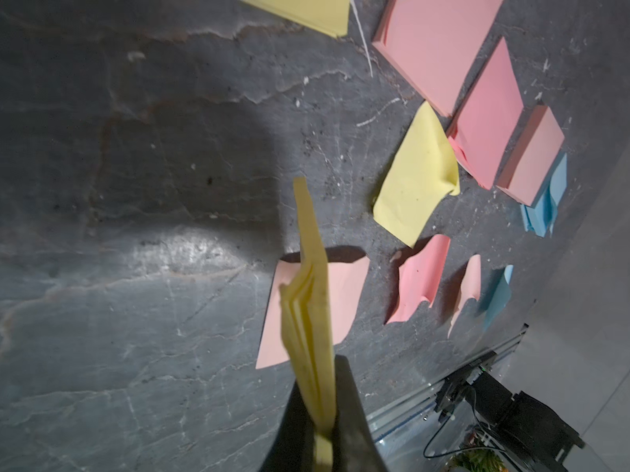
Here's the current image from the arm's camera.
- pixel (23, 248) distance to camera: 3 in
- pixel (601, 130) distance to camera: 15 in
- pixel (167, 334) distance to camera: 5 in
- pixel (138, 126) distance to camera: 4 in
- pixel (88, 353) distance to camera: 4 in
